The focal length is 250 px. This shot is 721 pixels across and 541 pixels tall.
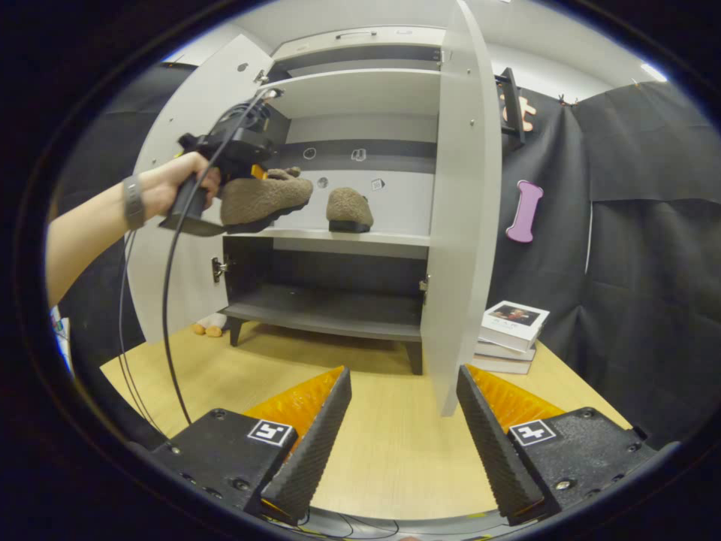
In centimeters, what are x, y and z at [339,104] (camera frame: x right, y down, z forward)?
(-10.6, -63.8, 63.7)

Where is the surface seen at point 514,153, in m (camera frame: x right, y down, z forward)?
(0.793, -0.740, 0.971)

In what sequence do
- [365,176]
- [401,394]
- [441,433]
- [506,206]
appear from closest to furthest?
[441,433]
[401,394]
[365,176]
[506,206]

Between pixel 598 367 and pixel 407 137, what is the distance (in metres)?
1.549

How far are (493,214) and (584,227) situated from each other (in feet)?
4.370

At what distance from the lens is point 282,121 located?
2.304ft

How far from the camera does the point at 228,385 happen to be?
0.507 meters

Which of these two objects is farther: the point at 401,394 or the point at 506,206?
the point at 506,206

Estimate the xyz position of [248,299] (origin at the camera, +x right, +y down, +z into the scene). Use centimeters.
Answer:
(-35.6, 9.8, 69.7)

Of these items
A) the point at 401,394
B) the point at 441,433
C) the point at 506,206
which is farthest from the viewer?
the point at 506,206

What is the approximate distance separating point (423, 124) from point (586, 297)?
1324 mm

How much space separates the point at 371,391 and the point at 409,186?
27.79 inches

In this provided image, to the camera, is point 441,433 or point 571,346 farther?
point 571,346

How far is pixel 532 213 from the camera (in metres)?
1.003

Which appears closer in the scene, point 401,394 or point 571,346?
point 401,394

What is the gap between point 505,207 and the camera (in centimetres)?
102.6

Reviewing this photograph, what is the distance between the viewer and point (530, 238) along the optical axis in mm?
1030

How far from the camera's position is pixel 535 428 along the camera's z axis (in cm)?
5.5

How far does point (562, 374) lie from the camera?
1.779ft

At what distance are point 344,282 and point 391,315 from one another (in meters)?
0.277

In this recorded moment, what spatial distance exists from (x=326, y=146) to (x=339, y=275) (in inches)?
20.99

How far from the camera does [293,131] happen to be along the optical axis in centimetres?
75.9

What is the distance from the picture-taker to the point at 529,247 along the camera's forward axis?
3.417 ft
